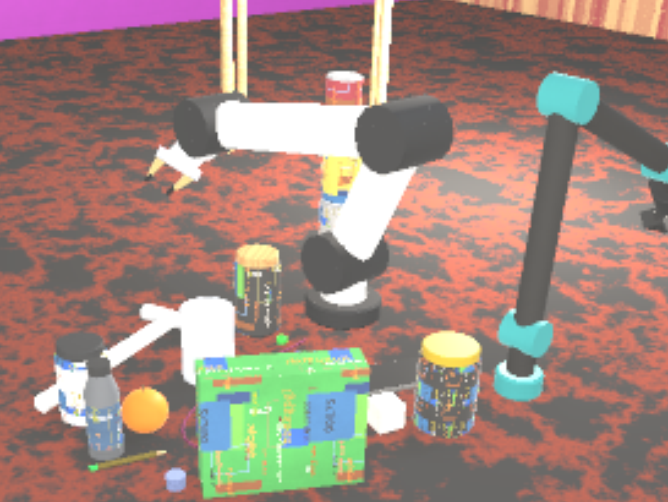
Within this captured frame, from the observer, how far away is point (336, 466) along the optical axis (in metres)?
1.15

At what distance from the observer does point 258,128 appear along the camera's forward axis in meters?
1.58

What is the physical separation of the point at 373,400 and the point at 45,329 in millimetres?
576

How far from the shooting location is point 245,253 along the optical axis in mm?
1494

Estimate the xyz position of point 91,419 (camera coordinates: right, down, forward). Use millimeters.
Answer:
(-303, 211, 1174)

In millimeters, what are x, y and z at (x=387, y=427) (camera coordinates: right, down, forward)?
(74, 241, 1275)

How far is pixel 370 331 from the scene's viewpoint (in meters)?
1.56

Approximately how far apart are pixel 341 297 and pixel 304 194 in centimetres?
65.8

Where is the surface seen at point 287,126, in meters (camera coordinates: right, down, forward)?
(-0.073, -0.195, 1.531)

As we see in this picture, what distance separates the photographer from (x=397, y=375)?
1.41m

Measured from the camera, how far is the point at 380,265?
1576mm

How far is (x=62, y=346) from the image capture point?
1.23 metres

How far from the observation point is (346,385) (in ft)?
3.64

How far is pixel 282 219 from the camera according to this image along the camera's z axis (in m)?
2.04
